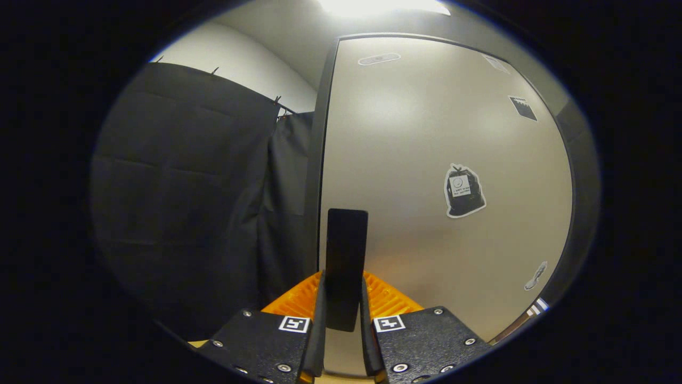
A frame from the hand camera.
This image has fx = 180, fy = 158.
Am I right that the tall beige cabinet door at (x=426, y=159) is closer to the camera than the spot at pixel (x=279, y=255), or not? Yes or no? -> Yes
